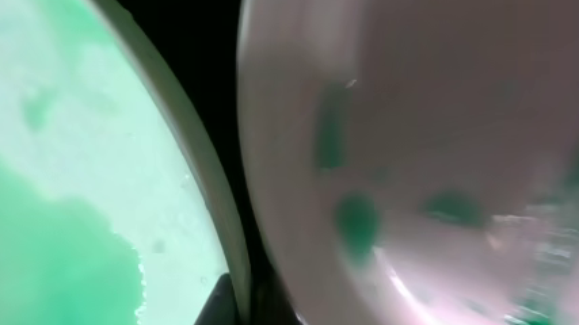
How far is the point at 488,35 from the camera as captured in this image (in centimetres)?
9.0

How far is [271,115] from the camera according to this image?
0.340ft

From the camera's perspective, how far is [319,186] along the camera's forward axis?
0.107m

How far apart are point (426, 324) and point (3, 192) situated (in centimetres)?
11.9

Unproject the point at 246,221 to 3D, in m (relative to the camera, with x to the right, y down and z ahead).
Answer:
(-0.011, 0.015, 0.112)

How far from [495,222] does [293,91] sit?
0.174 ft

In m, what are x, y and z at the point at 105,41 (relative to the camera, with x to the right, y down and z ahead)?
(-0.044, -0.029, 0.099)

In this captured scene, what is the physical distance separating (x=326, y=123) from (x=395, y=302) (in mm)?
48

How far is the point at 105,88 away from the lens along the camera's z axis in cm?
10.3

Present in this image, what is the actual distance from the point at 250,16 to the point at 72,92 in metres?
0.048

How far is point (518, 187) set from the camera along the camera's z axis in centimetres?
9.8

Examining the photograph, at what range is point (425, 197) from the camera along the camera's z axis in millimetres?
103

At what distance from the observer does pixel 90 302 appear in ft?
0.402

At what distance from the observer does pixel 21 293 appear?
0.127 metres

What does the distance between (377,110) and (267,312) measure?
50mm

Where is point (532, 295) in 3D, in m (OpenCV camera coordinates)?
(0.054, 0.030, 0.105)

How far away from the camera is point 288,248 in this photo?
11.0 centimetres

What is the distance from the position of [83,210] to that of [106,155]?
1.9 centimetres
